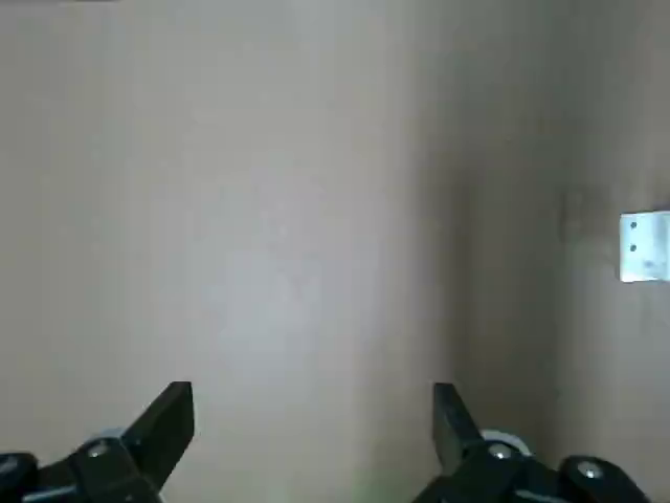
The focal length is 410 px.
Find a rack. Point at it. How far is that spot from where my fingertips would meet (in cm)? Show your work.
Where the fingertips would meet: pixel (315, 389), depth ~ 15.6 cm
Rack: pixel (646, 246), depth ~ 58.3 cm
Ahead = object depth - fingertip depth = 58.3 - 15.6 = 42.7 cm
Right of the fingertips ~ 45.7 cm
Down from the fingertips ~ -6.6 cm
Straight-line distance = sqrt(ahead**2 + right**2 + down**2) = sqrt(42.7**2 + 45.7**2 + (-6.6)**2) = 62.9 cm
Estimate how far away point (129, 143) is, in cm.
59.5
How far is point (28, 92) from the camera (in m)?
0.589
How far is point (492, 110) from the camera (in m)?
0.566
